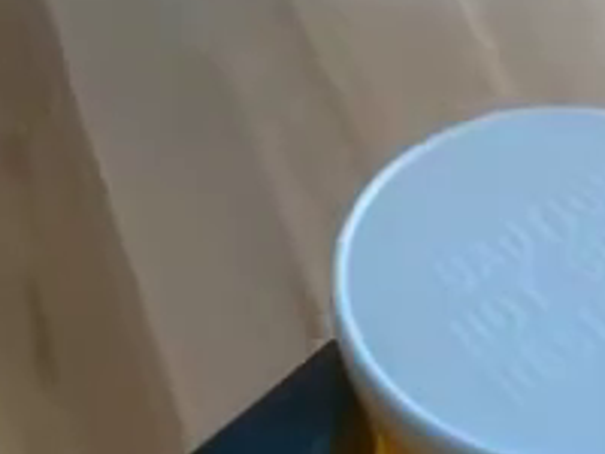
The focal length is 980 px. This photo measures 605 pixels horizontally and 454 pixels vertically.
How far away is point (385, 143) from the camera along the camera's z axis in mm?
297

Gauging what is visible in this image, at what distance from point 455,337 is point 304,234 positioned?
190 millimetres

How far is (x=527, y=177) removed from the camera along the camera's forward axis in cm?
9.5

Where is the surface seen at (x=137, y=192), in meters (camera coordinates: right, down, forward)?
(-0.041, -0.009, 0.262)

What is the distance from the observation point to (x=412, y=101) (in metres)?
0.308

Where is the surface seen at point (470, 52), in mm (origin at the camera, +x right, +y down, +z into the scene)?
(57, -59, 327)

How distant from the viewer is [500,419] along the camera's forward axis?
78 millimetres

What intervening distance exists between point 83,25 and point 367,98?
0.084 meters

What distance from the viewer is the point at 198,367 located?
246 mm

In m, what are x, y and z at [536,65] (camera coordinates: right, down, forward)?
(0.083, -0.057, 0.335)

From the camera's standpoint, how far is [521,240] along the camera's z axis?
0.090 m

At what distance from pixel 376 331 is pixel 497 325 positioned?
0.035 feet

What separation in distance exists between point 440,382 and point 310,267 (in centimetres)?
18.7

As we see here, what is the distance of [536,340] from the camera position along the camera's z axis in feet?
0.270

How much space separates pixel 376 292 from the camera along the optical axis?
89 millimetres

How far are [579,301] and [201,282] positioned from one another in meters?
0.179

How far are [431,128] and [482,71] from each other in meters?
0.035

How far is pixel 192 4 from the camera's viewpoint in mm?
295
